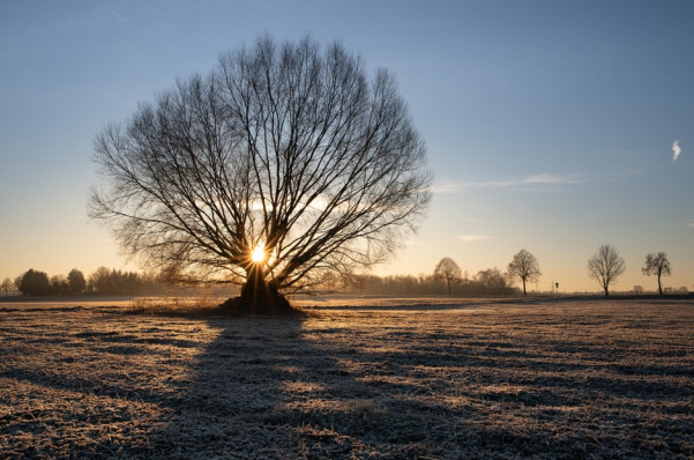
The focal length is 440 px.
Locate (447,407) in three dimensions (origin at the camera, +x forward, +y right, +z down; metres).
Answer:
(4.04, 0.93, 1.63)

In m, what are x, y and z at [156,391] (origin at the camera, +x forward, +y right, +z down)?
(4.63, -1.99, 1.68)

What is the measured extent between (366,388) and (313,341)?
4592 millimetres

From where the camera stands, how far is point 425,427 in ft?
11.5

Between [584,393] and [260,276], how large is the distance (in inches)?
641

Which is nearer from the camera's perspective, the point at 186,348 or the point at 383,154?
the point at 186,348

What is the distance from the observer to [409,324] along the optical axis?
46.3ft

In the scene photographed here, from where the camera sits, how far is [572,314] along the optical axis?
760 inches

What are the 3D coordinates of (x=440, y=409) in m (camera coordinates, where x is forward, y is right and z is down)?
(3.98, 0.85, 1.63)

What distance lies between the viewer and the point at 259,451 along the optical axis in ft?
10.0

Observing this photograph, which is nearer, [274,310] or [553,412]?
[553,412]

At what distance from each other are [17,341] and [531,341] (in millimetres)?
10194

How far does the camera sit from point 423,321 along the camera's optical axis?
15.3 meters

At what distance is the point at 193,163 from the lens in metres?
18.3

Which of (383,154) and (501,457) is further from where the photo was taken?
(383,154)

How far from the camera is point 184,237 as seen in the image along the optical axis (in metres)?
18.5

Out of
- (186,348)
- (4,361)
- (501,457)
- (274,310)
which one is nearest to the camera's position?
(501,457)

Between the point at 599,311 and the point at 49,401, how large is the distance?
2411cm

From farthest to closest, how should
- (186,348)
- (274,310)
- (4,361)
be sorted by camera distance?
(274,310) → (186,348) → (4,361)

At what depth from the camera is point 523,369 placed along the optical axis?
5934 mm

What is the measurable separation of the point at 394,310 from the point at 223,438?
2448cm

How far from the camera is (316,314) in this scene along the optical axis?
1965 centimetres

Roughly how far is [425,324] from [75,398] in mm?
11051
